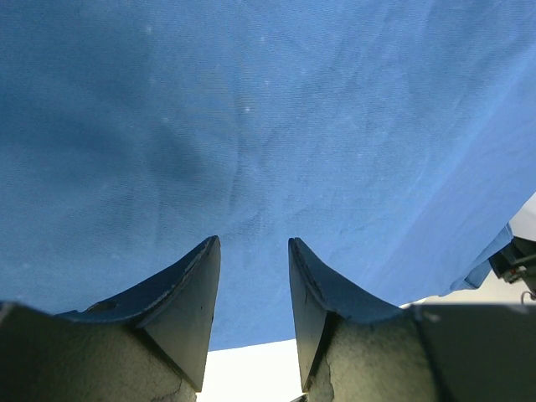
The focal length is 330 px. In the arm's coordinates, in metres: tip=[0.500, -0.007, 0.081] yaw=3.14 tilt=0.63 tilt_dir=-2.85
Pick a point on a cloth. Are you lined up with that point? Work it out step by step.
Cloth: at (363, 129)
Spot straight below the gripper: (208, 189)
Offset right in the image ≈ 0.091 m
Offset up in the image ≈ 0.019 m
Image right, in the arm's axes = (cos(yaw), sin(yaw)) = (cos(3.14), sin(3.14)) = (-1.000, 0.002)
Image up, in the arm's axes = (-sin(yaw), cos(yaw)) = (-0.002, -1.000)
Move = offset right × image right + offset up × image up = 0.091 × (-1.000, 0.002) + 0.019 × (-0.002, -1.000) = (-0.091, -0.019) m
New position = tip + move = (0.500, -0.007) + (-0.091, -0.019) = (0.409, -0.026) m
Distance to move = √((-0.091)² + (-0.019)²) = 0.093 m
Lined up (within 0.02 m)? 0.093 ≥ 0.02, so no
